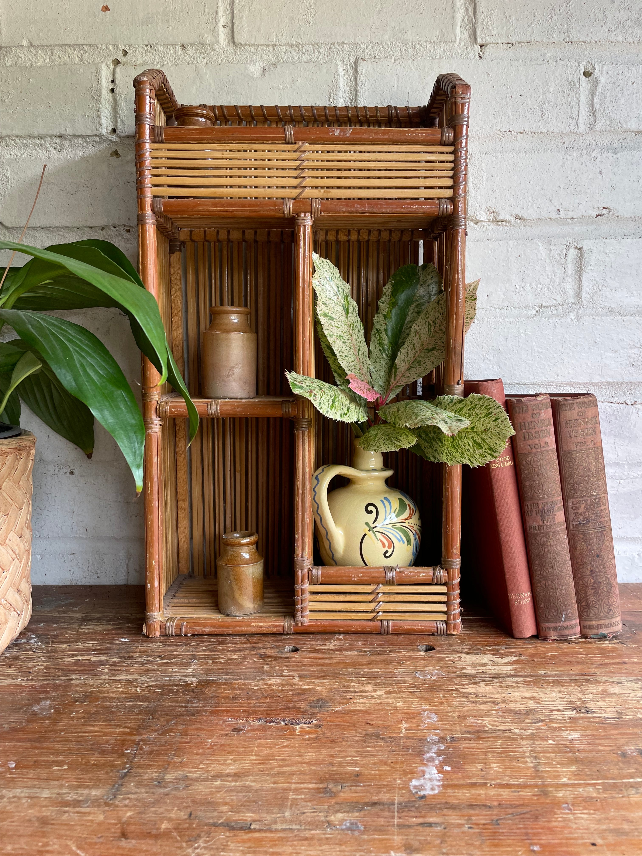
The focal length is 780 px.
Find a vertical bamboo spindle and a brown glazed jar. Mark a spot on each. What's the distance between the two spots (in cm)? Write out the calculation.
Vertical bamboo spindle: at (148, 370), depth ≈ 60.5 cm
Brown glazed jar: at (229, 354), depth ≈ 63.6 cm
Difference across the image ≈ 6.1 cm
Depth difference = 63.6 - 60.5 = 3.1 cm
Total distance = √(difference across the image² + depth difference²) = √(6.1² + 3.1²) = 6.8 cm
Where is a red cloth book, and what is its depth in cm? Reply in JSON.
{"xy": [497, 532], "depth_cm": 62.6}
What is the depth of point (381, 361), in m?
0.65
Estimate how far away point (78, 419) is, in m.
0.68
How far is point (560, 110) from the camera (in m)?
0.71
